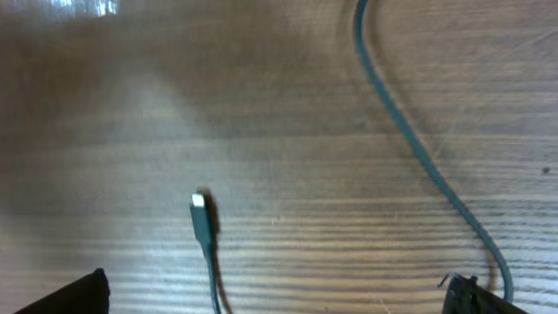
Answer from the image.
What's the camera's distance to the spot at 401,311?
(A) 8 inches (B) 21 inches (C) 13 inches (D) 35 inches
(A) 8 inches
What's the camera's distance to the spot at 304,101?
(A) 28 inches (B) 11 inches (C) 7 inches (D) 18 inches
(C) 7 inches
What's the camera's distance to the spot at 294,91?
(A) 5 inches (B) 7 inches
(B) 7 inches
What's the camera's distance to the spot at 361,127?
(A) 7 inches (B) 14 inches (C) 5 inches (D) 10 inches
(A) 7 inches
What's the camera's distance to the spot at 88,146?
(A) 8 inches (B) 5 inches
(A) 8 inches
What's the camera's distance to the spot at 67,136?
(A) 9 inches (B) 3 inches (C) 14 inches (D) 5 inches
(A) 9 inches
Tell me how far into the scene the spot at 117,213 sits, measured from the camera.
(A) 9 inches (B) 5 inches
(A) 9 inches
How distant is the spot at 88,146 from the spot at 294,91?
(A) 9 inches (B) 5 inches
(B) 5 inches
